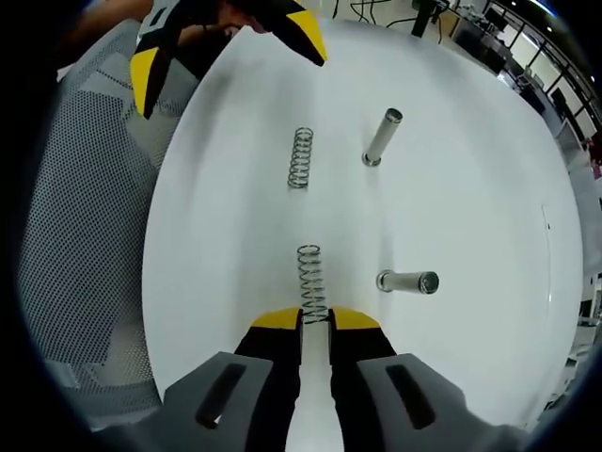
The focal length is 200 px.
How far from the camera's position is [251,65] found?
8.03 inches

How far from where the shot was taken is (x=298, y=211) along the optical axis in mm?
148

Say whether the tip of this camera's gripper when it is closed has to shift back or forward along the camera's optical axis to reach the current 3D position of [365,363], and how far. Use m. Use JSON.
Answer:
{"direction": "back", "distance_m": 0.073}

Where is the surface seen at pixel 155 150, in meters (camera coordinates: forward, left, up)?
(0.180, 0.189, 0.088)

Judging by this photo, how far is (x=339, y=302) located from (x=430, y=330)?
3.35 inches

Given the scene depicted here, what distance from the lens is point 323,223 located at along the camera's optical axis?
0.478 feet

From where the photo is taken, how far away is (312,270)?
0.136m

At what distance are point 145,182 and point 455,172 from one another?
1.125ft

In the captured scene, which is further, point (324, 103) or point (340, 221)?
point (324, 103)

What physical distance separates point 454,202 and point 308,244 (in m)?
0.143

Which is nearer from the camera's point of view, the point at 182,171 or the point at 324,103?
the point at 182,171

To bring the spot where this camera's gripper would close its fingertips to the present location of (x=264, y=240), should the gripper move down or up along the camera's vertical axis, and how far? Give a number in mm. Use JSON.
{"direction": "up", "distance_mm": 48}

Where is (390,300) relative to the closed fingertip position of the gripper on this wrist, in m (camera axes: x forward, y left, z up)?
(0.005, -0.057, 0.003)

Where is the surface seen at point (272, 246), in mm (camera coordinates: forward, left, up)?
(141, 26, -18)

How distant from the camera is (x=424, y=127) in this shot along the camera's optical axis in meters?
0.176

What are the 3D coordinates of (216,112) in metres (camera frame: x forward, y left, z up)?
(0.177, 0.100, 0.119)

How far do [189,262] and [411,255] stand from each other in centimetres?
17.5

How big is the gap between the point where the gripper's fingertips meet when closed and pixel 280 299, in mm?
25

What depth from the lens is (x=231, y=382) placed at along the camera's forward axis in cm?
4.2

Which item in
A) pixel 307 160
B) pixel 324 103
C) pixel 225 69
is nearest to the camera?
pixel 307 160

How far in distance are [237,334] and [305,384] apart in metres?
0.064

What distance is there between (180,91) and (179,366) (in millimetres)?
319

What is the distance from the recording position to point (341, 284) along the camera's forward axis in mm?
134

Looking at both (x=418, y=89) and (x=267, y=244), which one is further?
(x=418, y=89)

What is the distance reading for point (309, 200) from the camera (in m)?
0.150

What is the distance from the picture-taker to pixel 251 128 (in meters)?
0.169

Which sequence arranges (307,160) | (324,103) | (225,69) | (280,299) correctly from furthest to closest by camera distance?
(225,69) > (324,103) > (307,160) > (280,299)
